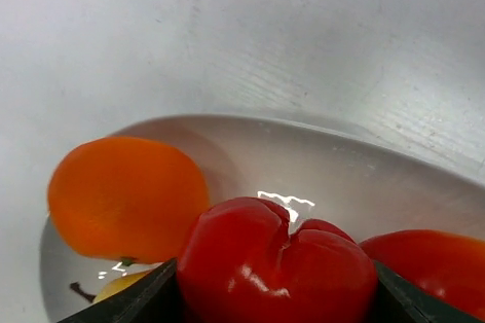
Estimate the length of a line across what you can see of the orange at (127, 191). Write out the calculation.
Real size ≈ 5.7 cm
Opposite edges: (120, 259), (134, 137)
Size in the image = √((134 - 120)² + (259 - 137)²) = 123 px
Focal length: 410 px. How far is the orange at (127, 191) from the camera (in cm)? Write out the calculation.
Distance from the camera = focal length · real size / size in the image = 410 · 5.7 / 123 = 19.0 cm
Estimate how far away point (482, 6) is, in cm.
19.3
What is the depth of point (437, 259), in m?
0.150
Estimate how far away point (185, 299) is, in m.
0.119
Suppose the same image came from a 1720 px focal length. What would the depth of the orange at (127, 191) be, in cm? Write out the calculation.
Distance from the camera = focal length · real size / size in the image = 1720 · 5.7 / 123 = 79.7 cm
